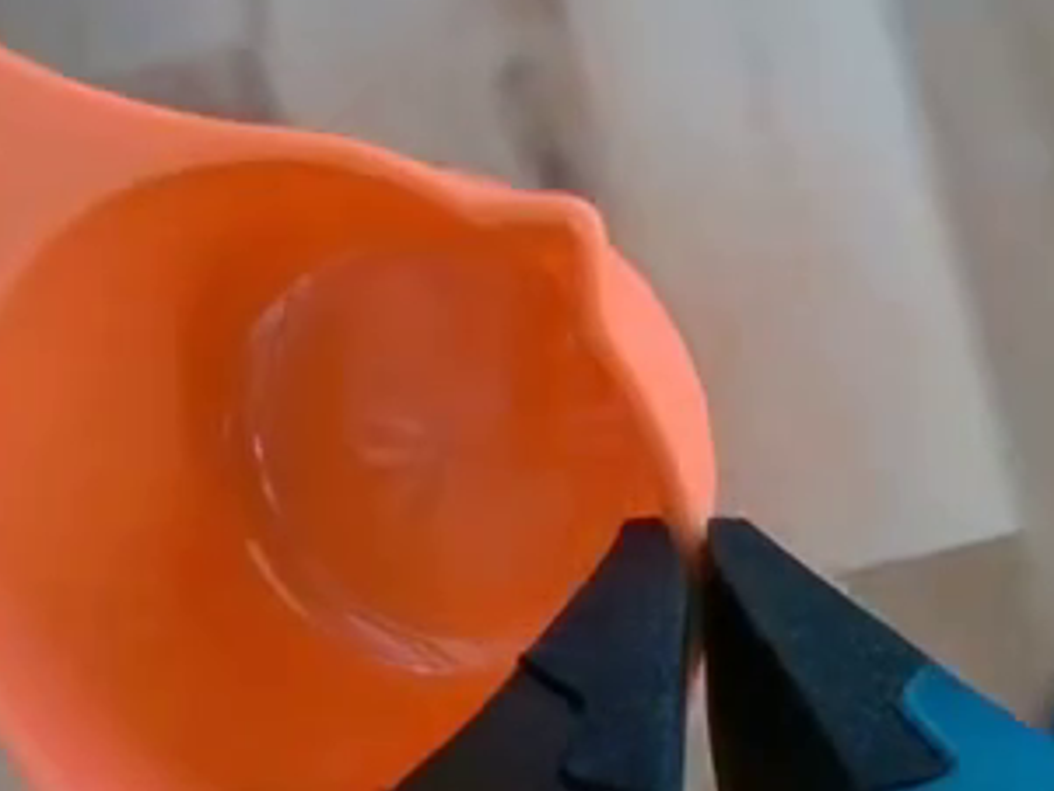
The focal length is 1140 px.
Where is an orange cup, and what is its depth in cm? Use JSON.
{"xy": [274, 386], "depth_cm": 14.2}
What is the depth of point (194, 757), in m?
0.126
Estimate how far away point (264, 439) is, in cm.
14.3
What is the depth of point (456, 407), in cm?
13.7
